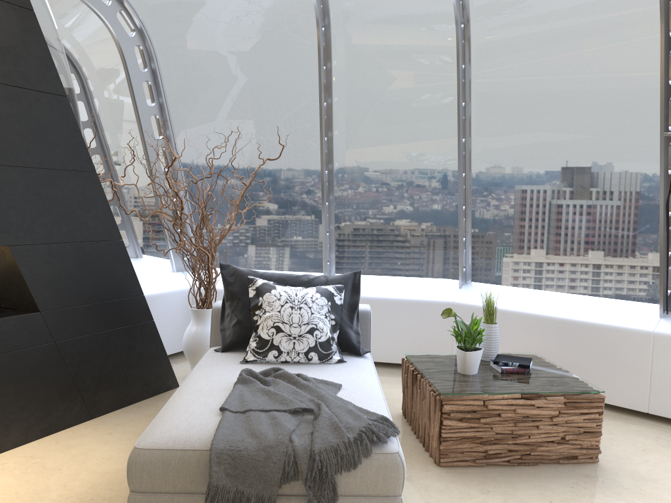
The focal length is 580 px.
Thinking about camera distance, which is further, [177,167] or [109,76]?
[177,167]

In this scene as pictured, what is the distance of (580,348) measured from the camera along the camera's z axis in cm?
430

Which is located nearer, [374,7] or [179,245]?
[179,245]

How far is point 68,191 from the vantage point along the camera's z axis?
351 cm

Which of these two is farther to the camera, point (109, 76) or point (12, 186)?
point (109, 76)

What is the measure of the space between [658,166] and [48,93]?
403cm

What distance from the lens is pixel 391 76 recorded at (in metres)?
4.92

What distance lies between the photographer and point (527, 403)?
10.6 feet

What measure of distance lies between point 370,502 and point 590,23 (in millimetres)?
3532

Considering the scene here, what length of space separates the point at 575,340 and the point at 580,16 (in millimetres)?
2330

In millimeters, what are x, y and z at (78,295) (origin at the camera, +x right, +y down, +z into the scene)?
(-1599, 276, 3622)

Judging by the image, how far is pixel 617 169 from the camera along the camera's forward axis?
169 inches

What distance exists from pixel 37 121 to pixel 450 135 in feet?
10.5

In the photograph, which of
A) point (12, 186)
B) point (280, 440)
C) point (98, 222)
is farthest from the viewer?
point (98, 222)

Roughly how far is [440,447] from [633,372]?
1.75 m

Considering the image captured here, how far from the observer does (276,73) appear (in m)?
5.06

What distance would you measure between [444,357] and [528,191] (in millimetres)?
1721

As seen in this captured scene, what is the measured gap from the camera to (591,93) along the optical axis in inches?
167

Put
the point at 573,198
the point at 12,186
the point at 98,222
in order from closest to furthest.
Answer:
the point at 12,186 → the point at 98,222 → the point at 573,198

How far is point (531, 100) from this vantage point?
4535mm

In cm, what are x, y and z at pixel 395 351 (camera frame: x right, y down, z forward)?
(53, 88, 511)

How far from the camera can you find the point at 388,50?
4.84 metres

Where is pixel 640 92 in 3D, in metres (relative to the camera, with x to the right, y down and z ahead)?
(2.12, -1.11, 4.03)
